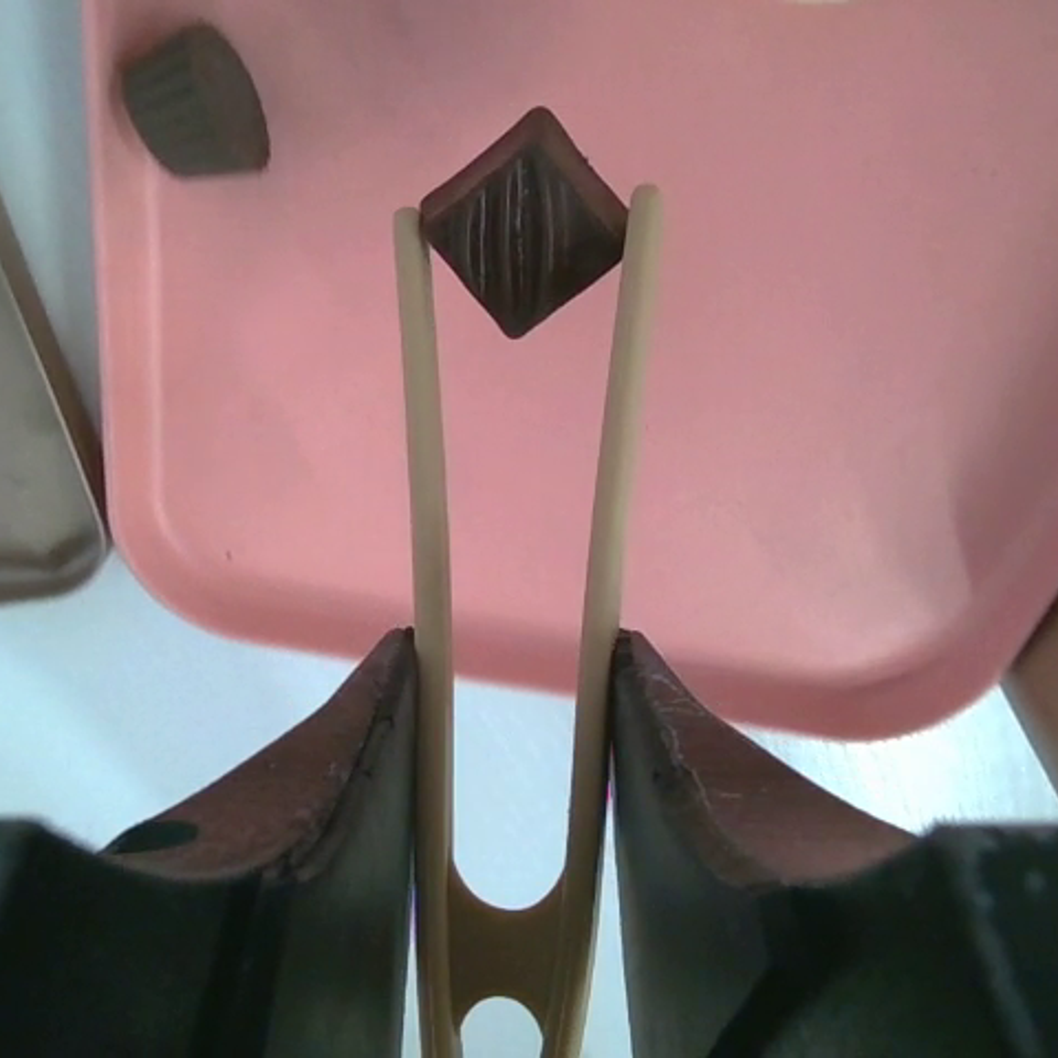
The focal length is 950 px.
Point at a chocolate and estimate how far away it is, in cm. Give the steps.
Pixel: (525, 219)
Endpoints: (462, 279), (593, 171)
Size in pixels = √((593 − 462)² + (279 − 171)²) = 170 px
Physical size ≈ 2.2 cm
Depth = focal length × physical size / size in pixels = 950 × 2.2 / 170 = 12.3 cm
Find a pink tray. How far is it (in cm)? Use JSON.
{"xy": [992, 188], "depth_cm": 18.1}
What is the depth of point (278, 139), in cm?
18.0
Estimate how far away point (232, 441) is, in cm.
21.9
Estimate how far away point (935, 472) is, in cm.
21.8
